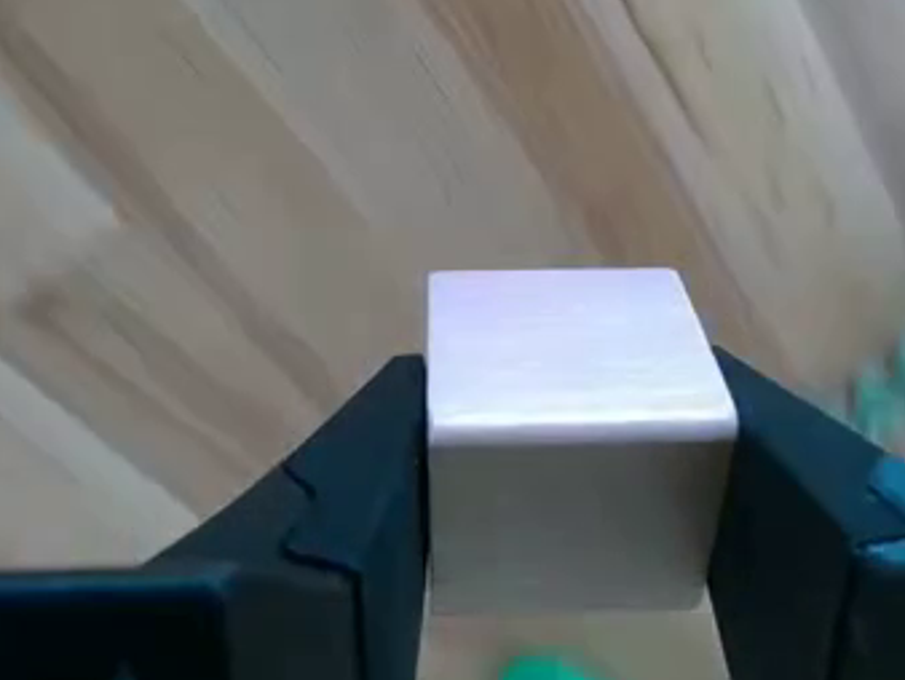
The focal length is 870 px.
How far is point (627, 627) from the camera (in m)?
0.309
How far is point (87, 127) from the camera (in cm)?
19.8
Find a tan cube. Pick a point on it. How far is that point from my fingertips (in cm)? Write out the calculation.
Where the fingertips would meet: at (557, 387), depth ≈ 10.9 cm
Tan cube: at (577, 397), depth ≈ 8.5 cm
Ahead = object depth - fingertip depth = 8.5 - 10.9 = -2.4 cm
Right of the fingertips ≈ 0.0 cm
Down from the fingertips ≈ -0.3 cm
Distance = sqrt(ahead^2 + right^2 + down^2) = sqrt((-2.4)^2 + 0.0^2 + (-0.3)^2) = 2.4 cm
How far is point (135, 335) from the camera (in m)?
0.217
